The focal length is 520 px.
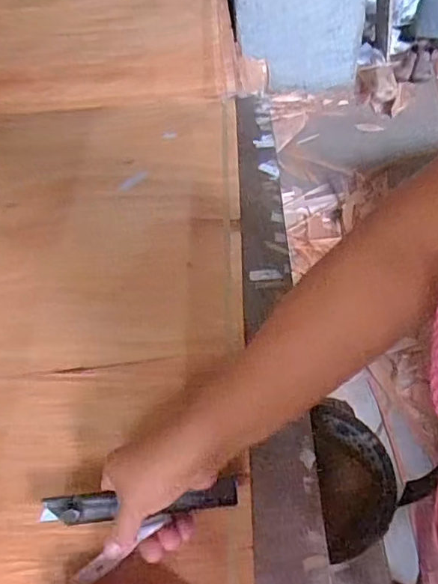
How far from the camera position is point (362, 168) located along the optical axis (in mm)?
2093

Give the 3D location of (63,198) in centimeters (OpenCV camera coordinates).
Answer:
(-20.0, -12.0, 66.5)

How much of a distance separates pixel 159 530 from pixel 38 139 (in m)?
0.602

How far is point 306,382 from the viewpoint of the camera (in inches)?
14.38

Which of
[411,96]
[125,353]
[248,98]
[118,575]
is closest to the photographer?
[118,575]

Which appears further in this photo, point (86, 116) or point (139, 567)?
point (86, 116)

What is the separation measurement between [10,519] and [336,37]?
244.7 centimetres

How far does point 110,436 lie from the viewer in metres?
0.458

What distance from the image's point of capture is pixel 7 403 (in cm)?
47.6

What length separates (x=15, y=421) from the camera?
1.526 feet

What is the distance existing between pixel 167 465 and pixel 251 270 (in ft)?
0.938

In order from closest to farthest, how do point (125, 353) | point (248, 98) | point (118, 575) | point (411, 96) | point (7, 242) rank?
point (118, 575) → point (125, 353) → point (7, 242) → point (248, 98) → point (411, 96)

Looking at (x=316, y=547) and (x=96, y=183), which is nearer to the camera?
(x=316, y=547)

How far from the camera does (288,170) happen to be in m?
2.108

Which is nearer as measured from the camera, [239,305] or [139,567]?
[139,567]

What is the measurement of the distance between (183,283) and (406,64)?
97.32 inches

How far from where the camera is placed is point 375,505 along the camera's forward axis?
1.746 ft

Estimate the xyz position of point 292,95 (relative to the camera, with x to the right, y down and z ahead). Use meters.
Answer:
(0.337, -0.905, 2.448)

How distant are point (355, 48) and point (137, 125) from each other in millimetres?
2065

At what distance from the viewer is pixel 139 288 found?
0.569 meters

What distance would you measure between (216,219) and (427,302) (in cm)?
33.8

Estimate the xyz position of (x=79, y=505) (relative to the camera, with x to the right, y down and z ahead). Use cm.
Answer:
(-10.7, 16.4, 39.2)

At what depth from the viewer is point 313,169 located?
2097mm
